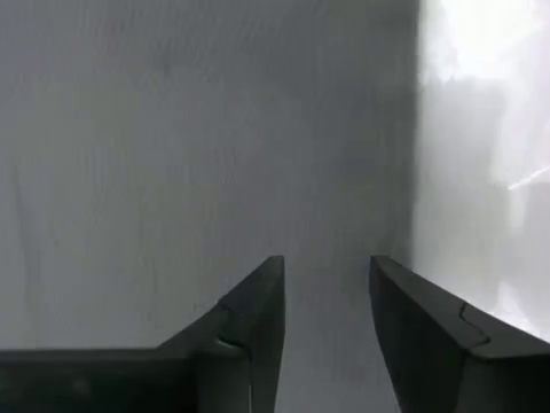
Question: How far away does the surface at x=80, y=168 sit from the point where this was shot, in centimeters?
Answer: roughly 15.7 centimeters

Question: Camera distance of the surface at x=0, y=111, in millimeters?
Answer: roughly 168 millimeters

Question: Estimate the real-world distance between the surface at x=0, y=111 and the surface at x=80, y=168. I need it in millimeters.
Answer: roughly 49 millimeters

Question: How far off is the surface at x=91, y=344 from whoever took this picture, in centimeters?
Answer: roughly 17.0 centimeters

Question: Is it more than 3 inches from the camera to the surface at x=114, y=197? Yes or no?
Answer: yes

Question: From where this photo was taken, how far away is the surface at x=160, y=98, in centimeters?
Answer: roughly 13.9 centimeters

